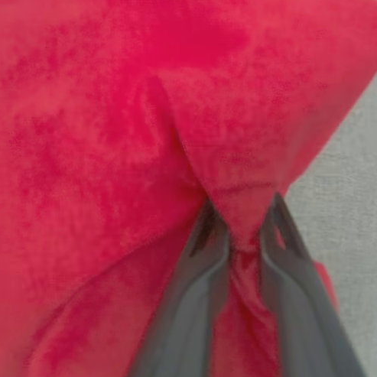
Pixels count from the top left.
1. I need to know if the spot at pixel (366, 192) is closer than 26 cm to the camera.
Yes.
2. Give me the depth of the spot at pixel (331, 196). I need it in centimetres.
About 19.6 cm.
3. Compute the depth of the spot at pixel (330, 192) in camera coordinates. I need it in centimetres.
About 19.6 cm.
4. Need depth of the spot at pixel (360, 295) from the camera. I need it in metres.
About 0.194 m.
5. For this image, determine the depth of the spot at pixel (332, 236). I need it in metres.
About 0.194 m.
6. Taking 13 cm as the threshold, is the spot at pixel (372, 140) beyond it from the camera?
Yes.
